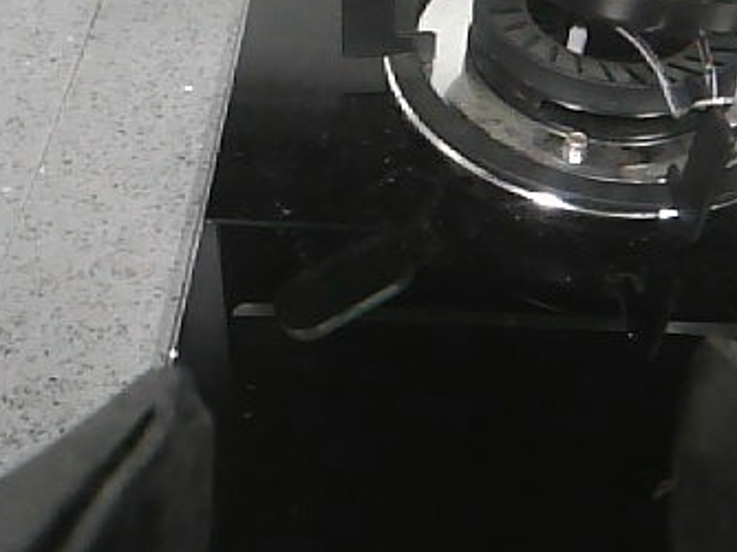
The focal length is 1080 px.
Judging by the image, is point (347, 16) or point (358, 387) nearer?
point (358, 387)

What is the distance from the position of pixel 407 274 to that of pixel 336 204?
0.040 m

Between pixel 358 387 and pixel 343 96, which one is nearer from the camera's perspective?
pixel 358 387

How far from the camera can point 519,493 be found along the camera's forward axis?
30.8 centimetres

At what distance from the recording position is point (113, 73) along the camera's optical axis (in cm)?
42.8

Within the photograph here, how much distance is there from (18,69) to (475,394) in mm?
225

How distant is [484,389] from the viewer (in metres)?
0.330

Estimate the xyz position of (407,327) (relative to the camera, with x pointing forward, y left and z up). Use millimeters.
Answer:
(345, -12, -16)

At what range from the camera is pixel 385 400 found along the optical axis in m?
0.327

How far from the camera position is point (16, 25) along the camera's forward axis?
1.463ft

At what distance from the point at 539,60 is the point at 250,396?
0.157m

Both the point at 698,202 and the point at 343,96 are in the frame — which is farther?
the point at 343,96

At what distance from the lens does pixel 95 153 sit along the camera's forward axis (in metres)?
0.398

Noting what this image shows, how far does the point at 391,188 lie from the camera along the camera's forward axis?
385 mm

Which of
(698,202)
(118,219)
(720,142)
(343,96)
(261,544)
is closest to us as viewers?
(261,544)

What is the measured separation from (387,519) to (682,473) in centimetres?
19.2

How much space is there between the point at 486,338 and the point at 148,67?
0.599ft

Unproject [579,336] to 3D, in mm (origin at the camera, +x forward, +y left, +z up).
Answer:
(343, -67, -20)

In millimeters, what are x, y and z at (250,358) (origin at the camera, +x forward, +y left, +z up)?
(337, 36, -25)

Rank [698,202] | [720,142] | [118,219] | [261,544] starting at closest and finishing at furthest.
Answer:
1. [261,544]
2. [720,142]
3. [698,202]
4. [118,219]

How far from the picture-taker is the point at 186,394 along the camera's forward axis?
109 millimetres

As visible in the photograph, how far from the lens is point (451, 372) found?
1.097ft

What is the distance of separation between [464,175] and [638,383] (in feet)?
0.334
